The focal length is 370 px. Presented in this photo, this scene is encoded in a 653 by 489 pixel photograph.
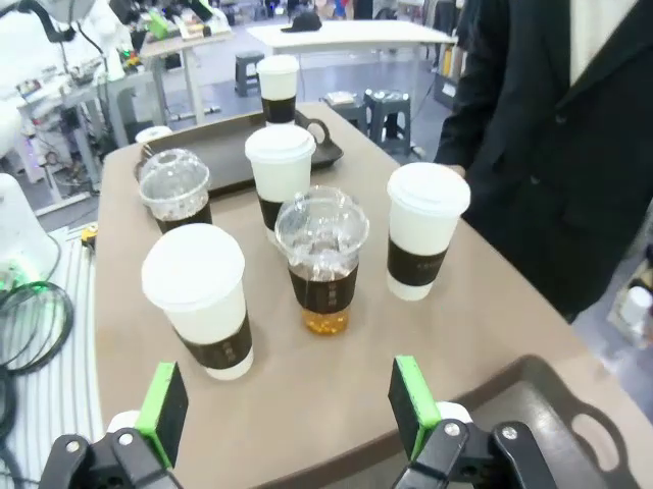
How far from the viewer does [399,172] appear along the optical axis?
39.3cm

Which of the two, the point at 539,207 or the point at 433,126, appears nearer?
the point at 539,207

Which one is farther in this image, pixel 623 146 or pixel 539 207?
pixel 539 207

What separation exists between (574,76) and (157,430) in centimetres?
55.6

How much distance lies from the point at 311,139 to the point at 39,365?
636 mm

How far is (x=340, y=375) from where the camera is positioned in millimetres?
395

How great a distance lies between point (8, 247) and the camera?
0.586 meters

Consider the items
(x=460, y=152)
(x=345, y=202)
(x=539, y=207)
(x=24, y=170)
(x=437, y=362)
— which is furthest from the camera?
(x=24, y=170)

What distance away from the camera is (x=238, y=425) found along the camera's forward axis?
351 millimetres

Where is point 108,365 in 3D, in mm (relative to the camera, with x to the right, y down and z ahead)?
(-274, 140, 394)

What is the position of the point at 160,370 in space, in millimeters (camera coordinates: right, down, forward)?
(-54, 38, 108)

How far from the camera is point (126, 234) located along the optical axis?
22.53 inches

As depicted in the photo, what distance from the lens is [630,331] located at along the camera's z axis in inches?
53.07

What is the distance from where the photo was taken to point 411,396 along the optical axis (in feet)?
0.338

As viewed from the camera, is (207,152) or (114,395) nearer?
(114,395)

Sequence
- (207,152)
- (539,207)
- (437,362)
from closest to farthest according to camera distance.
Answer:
(437,362) < (539,207) < (207,152)

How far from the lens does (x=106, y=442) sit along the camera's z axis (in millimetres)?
78

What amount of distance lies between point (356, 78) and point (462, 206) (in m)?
3.978

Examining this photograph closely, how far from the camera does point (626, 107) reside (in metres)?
0.334

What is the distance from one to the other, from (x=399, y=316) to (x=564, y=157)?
1.090 ft

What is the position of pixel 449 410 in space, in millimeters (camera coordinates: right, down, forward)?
(36, 46, 98)

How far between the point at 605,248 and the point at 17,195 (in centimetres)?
110.5

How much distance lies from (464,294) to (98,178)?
2606 mm
